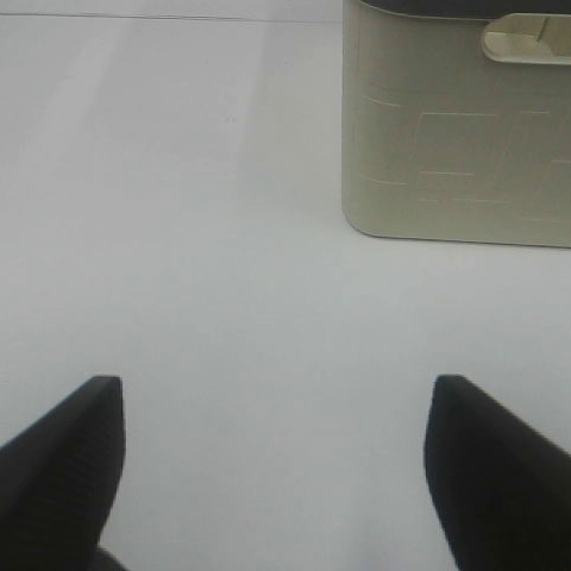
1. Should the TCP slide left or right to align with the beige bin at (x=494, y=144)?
Right.
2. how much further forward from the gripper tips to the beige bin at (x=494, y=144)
27.2 centimeters.
